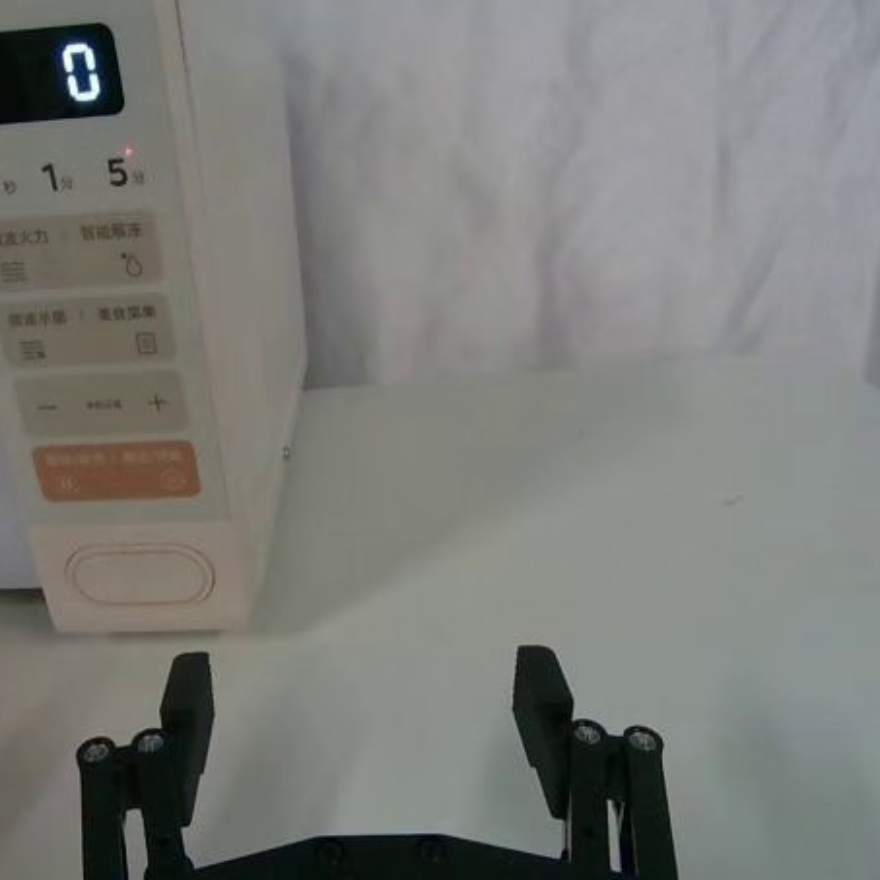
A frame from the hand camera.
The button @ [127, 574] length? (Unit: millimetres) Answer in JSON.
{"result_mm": 56}

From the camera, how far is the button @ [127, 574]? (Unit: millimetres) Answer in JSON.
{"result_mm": 291}

